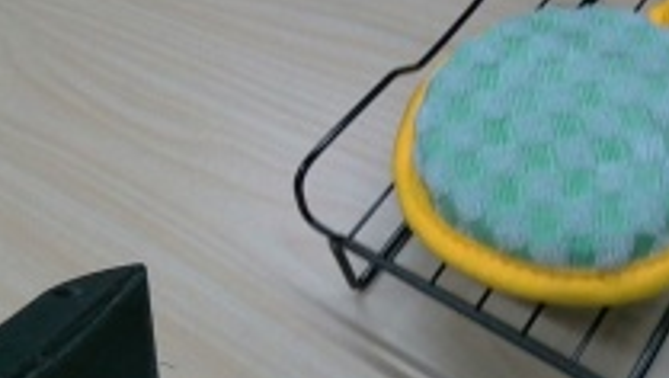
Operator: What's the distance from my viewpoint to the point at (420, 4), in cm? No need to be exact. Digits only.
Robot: 37
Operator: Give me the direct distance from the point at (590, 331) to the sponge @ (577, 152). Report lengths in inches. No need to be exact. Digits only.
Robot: 3
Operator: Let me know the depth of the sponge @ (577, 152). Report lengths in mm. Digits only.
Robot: 209
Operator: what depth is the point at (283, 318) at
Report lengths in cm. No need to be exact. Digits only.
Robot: 28
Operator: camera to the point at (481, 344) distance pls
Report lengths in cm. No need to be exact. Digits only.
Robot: 25
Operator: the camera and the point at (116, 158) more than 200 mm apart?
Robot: Yes
